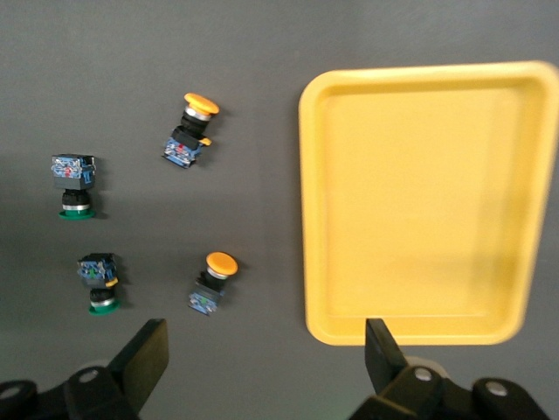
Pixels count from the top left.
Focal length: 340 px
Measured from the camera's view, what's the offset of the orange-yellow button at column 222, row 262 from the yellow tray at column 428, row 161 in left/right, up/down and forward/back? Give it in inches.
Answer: Left: 9.7 inches, down: 4.8 inches, forward: 1.5 inches
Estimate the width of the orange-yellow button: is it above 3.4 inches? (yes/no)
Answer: No
